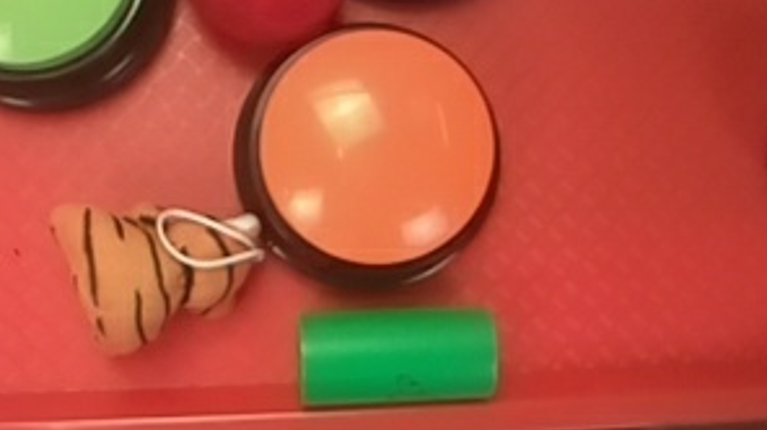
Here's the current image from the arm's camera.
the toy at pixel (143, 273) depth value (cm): 25
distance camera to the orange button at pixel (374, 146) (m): 0.26
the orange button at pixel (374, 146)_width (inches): 3
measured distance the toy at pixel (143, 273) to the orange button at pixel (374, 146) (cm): 8
